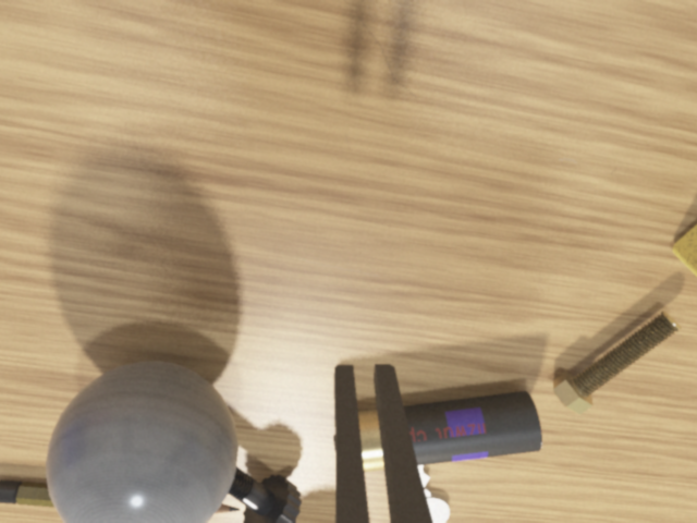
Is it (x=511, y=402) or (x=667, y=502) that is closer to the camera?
(x=511, y=402)

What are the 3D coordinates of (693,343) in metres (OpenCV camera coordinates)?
(0.120, 0.029, 0.203)

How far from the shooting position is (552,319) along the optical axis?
19.2 centimetres

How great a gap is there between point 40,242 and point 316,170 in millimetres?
84

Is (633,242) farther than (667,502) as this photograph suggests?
No

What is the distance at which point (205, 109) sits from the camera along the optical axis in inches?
5.68

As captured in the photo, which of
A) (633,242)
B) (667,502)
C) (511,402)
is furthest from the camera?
(667,502)

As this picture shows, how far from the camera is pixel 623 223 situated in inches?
6.81

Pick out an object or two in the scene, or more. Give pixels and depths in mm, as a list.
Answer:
- ball (143,448): 149 mm
- bolt (266,498): 215 mm
- battery (461,429): 195 mm

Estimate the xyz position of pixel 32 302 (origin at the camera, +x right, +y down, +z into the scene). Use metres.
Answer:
(-0.100, 0.013, 0.174)

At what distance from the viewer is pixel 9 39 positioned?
0.432 ft

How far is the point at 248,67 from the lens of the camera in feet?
0.457

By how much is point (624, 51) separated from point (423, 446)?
133 mm

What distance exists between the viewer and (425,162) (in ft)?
0.516

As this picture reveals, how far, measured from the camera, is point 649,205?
0.170m

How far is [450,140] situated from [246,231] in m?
0.063

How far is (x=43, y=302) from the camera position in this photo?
175 mm
